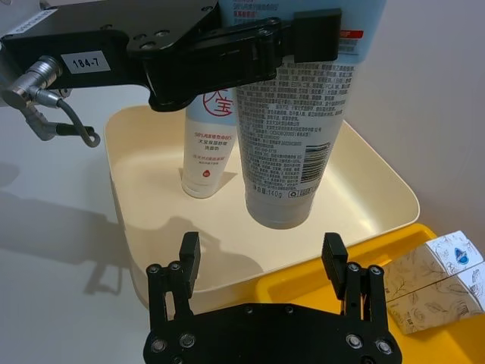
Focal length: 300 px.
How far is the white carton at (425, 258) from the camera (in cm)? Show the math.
True span ≈ 3.6 cm
Edges: (420, 245), (435, 281)
Apparent span = √((435 - 420)² + (281 - 245)²) = 39 px
Depth = focal length × true span / apparent span = 300 × 3.6 / 39 = 27.7 cm
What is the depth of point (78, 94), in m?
0.478
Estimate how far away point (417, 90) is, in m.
0.363
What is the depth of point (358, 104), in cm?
44.3
